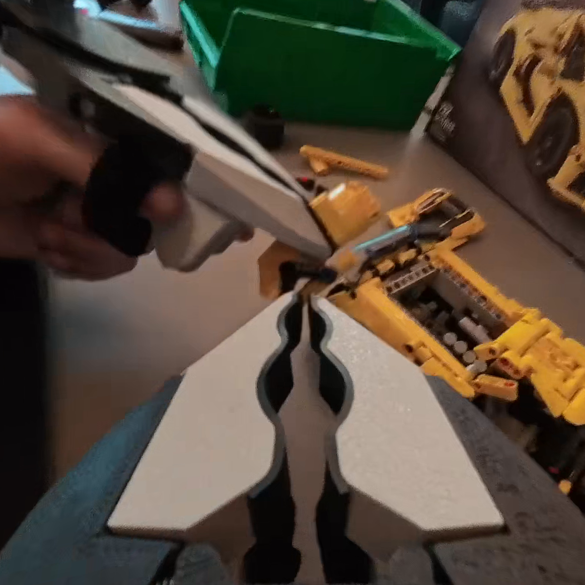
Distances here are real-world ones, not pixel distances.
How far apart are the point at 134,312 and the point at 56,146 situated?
123 millimetres

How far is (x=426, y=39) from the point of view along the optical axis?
56.4cm

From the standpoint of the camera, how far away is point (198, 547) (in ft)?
0.187

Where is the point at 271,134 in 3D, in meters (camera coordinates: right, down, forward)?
(-0.021, -0.159, 0.450)

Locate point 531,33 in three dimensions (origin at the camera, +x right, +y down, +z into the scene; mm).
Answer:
(254, -267, 457)

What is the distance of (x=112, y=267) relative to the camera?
22.3 centimetres

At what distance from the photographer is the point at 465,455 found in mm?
71

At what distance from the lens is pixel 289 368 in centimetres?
10.5

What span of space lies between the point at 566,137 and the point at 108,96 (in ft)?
1.511

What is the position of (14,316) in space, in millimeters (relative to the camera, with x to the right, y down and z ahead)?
(-152, 16, 229)

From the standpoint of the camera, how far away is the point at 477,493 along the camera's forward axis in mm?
64

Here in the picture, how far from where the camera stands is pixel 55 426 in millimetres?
206

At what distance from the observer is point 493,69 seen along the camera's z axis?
495mm

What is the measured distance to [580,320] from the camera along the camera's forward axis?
36.7 cm
